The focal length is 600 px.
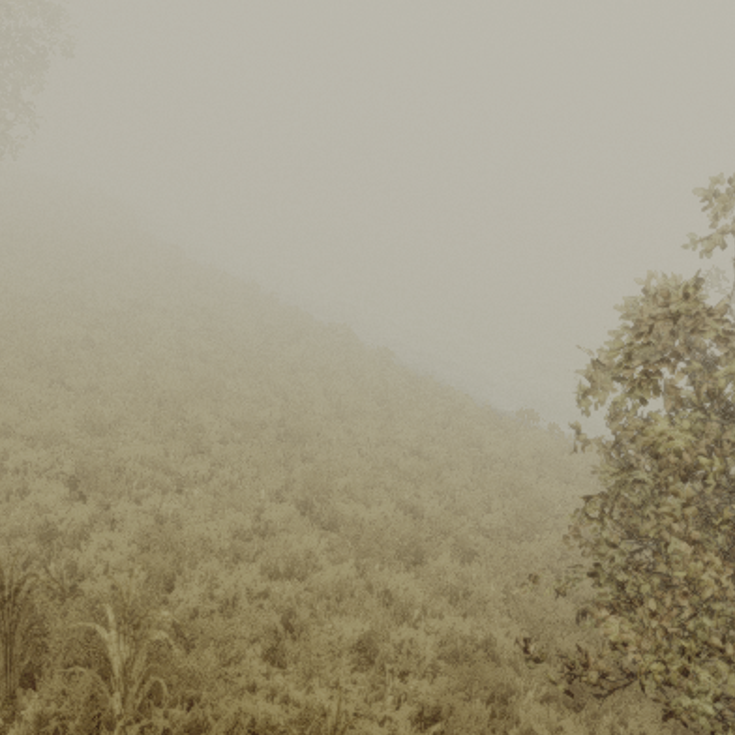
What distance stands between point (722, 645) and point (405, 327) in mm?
23116

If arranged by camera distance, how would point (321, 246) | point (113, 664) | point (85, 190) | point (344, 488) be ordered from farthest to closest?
point (321, 246) > point (85, 190) > point (344, 488) > point (113, 664)

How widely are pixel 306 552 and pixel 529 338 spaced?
27.6m

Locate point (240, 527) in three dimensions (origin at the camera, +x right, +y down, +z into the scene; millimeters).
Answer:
(-1806, 2337, 8628)

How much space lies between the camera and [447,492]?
36.9 ft

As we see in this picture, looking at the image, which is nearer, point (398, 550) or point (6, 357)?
point (398, 550)

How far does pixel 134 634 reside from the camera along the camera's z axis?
5194mm

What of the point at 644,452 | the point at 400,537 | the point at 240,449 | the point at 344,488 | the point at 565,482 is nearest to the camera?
the point at 644,452

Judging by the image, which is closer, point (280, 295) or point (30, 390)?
point (30, 390)

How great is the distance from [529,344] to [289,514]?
25.0 m

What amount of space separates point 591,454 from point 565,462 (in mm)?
1365

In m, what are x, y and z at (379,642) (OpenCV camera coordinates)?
(0.16, 3.40, 7.12)

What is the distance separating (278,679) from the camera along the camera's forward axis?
19.4 ft

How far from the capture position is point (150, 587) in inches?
279

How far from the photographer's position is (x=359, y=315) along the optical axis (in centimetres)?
2698

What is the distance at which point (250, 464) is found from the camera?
10.1 metres

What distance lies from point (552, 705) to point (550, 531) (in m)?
4.61

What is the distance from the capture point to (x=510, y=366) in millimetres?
24764

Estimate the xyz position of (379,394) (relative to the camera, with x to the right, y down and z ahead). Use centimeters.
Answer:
(36, 75, 1568)

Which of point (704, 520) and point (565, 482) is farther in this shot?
point (565, 482)

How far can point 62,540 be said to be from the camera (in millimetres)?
7978
